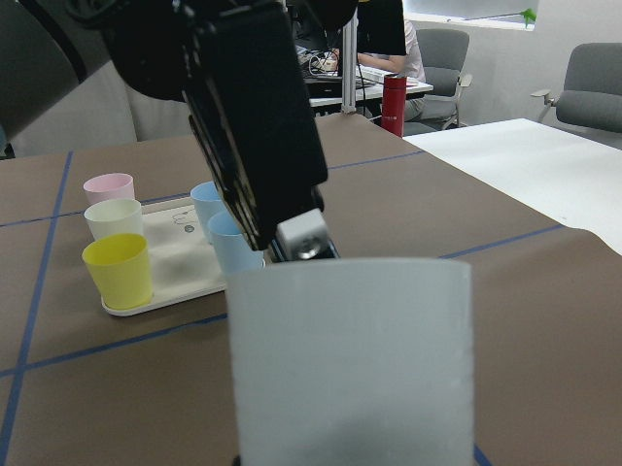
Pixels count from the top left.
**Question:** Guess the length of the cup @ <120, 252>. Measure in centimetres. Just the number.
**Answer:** 9.6

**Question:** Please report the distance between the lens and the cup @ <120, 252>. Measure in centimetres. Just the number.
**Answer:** 59.0

